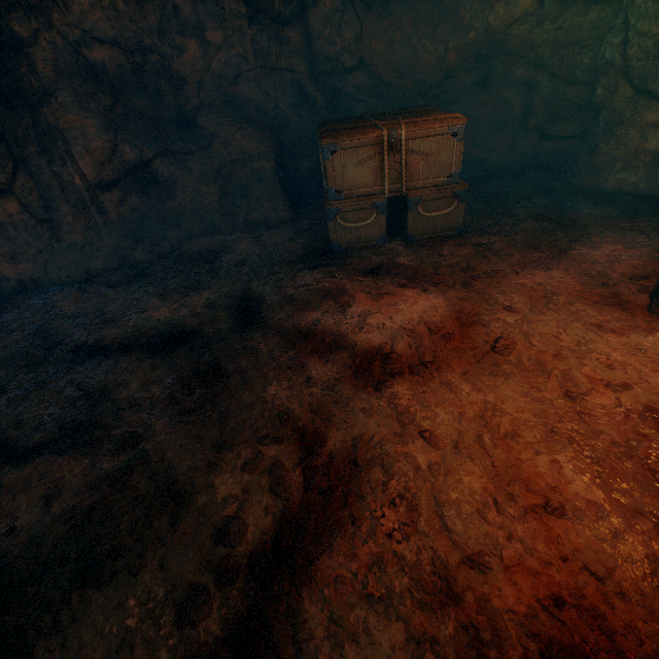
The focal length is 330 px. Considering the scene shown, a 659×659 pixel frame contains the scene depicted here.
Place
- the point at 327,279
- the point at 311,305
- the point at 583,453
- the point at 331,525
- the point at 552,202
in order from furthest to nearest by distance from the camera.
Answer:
the point at 552,202 → the point at 327,279 → the point at 311,305 → the point at 583,453 → the point at 331,525

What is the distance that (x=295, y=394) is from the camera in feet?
11.0

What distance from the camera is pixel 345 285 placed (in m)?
4.57

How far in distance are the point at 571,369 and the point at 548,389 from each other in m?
0.37

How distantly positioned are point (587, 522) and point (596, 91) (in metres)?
7.84

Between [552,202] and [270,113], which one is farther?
[270,113]

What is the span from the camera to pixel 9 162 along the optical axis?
5293mm

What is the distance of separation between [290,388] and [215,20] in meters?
7.57

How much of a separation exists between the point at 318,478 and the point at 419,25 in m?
8.55

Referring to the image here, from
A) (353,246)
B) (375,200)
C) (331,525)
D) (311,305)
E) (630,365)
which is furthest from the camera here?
(353,246)

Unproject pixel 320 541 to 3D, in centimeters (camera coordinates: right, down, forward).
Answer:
(-6, 143, 222)

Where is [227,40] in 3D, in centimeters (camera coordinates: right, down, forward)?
(-210, -591, 675)

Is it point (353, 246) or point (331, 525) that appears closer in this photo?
point (331, 525)

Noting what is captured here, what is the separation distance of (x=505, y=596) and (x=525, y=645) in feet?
0.65

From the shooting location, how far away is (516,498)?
7.44 feet

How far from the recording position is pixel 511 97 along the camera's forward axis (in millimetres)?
7223

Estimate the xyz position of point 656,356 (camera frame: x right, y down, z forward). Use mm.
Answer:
(3027, 253, 3051)

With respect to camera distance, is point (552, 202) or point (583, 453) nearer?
point (583, 453)

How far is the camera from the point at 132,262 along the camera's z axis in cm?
636

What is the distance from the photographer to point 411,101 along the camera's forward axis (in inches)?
298

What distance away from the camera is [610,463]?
7.86 ft

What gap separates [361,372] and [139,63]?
7.57 m

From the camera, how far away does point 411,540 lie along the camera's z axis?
2078mm
